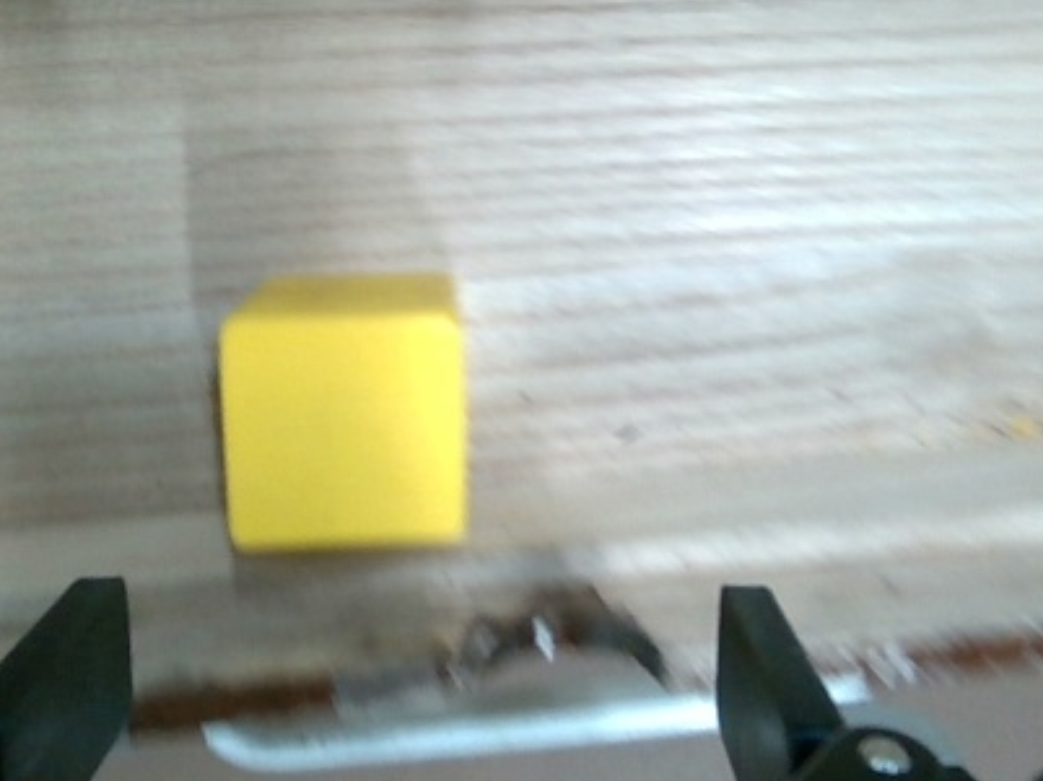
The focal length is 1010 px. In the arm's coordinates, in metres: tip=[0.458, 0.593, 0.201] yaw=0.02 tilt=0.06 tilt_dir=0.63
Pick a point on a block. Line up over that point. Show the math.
Block: pixel (343, 413)
Where the gripper would land: (434, 509)
Gap right in the image ~ -0.019 m
Gap up in the image ~ 0.021 m
Image right, in the arm's axes = (cos(yaw), sin(yaw)) = (cos(0.02), sin(0.02)) = (1.000, 0.020)
Image up, in the arm's axes = (-sin(yaw), cos(yaw)) = (-0.020, 1.000)
Move = gap right * image right + gap up * image up = -0.019 * (1.000, 0.020) + 0.021 * (-0.020, 1.000) = (-0.019, 0.021) m
Target = tip + move = (0.458, 0.593) + (-0.019, 0.021) = (0.439, 0.614) m
Distance to move = sqrt((-0.019)**2 + 0.021**2) = 0.028 m
Already lined up (within 0.02 m)? 0.028 >= 0.02, so no
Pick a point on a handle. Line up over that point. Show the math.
Handle: pixel (522, 720)
Where the gripper would land: (434, 509)
Gap right in the image ~ 0.018 m
Gap up in the image ~ -0.050 m
Image right, in the arm's axes = (cos(yaw), sin(yaw)) = (cos(0.02), sin(0.02)) = (1.000, 0.020)
Image up, in the arm's axes = (-sin(yaw), cos(yaw)) = (-0.020, 1.000)
Move = gap right * image right + gap up * image up = 0.018 * (1.000, 0.020) + (-0.050) * (-0.020, 1.000) = (0.019, -0.050) m
Target = tip + move = (0.458, 0.593) + (0.019, -0.050) = (0.477, 0.543) m
Distance to move = sqrt(0.019**2 + (-0.050)**2) = 0.053 m
Already lined up (within 0.02 m)? 0.053 >= 0.02, so no
